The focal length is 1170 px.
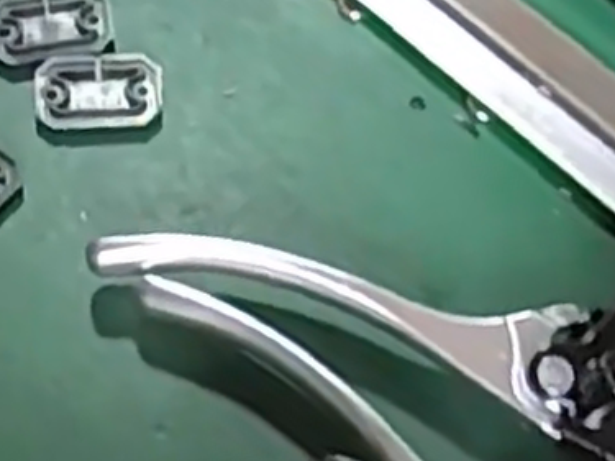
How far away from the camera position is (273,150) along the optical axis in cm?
38.8

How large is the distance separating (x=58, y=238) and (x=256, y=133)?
0.07 metres

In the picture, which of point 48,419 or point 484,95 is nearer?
point 48,419

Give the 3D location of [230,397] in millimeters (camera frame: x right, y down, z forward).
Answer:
(-23, 50, 345)

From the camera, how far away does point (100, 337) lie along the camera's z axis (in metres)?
0.35

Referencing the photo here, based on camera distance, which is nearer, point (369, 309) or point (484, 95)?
point (369, 309)

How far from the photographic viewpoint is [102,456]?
33.9 centimetres

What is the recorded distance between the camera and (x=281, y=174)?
38.5 centimetres

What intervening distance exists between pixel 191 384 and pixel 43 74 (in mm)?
119

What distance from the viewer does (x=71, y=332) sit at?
0.35 meters

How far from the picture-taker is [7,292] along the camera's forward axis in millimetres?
357

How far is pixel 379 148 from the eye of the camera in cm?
39.1

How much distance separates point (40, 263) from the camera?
0.36 meters

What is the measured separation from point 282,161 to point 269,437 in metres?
0.09

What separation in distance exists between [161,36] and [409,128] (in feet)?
0.29

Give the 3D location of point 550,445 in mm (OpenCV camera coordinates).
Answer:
(69, 61, 339)

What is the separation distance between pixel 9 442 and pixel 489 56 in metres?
0.20

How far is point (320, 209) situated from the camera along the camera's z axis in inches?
14.97

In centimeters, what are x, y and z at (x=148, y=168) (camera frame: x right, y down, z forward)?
(-5.2, -2.0, 37.9)

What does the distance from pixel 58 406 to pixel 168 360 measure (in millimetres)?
36
